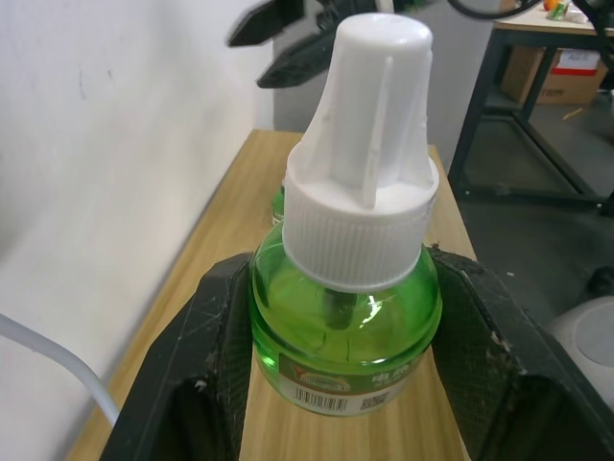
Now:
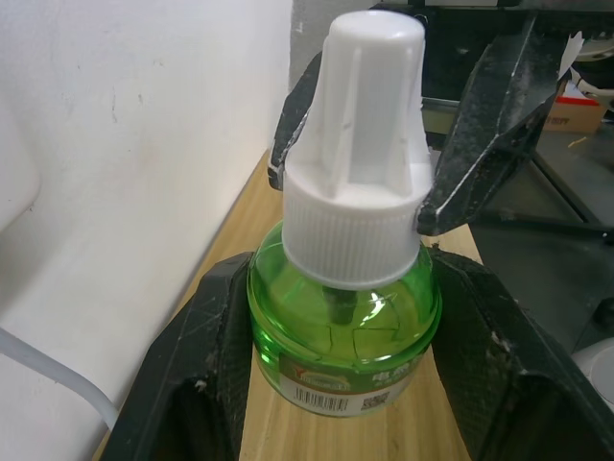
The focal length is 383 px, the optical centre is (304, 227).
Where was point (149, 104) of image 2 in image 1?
[119, 81]
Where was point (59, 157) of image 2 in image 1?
[25, 133]
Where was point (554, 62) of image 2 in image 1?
moved
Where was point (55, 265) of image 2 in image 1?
[29, 241]
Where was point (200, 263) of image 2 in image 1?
[186, 243]
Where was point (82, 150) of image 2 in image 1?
[50, 126]
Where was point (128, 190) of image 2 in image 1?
[103, 168]
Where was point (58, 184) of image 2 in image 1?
[26, 161]
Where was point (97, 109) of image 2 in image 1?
[62, 84]
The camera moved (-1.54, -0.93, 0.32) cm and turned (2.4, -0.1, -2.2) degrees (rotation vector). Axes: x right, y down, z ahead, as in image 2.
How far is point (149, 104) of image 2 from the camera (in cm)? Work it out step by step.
Same point in image 1: (119, 81)
Lens distortion: small
Without the rotation = (119, 81) rotated by (-2.4, 0.1, 2.2) degrees = (128, 92)
Shift in x = 128 - 149 = -21 px
Pixels from centre = 128 - 304 = -176 px
Depth = (focal length × move right - pixels from centre × move ahead) / shift = (383 × (-1.54) - (-176) × 0.32) / (-21) = (-589.82 - (-56.32)) / (-21) = -533.5 / (-21) = 25.4 cm
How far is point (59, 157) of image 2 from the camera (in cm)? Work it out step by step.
Same point in image 1: (25, 133)
Lens distortion: small
Without the rotation = (25, 133) rotated by (-2.4, 0.1, 2.2) degrees = (32, 139)
Shift in x = 32 - 59 = -27 px
Pixels from centre = 32 - 304 = -272 px
Depth = (focal length × move right - pixels from centre × move ahead) / shift = (383 × (-1.54) - (-272) × 0.32) / (-27) = (-589.82 - (-87.04)) / (-27) = -502.78 / (-27) = 18.6 cm
